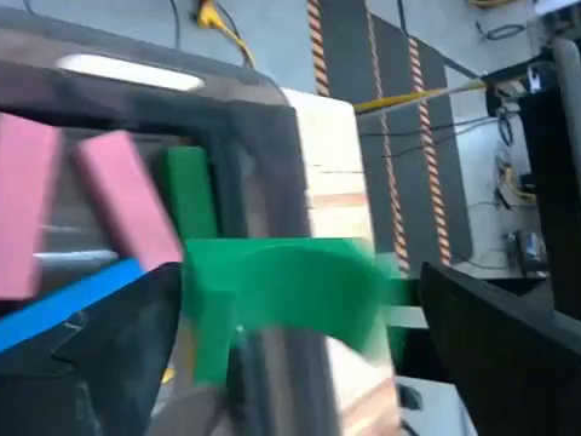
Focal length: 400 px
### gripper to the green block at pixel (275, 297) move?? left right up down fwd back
Left: 0.4 inches, then down: 0.1 inches, then back: 0.1 inches.

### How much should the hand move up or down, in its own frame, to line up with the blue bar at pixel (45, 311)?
Down: 1.6 inches.

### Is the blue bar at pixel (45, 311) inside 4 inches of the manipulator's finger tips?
No.

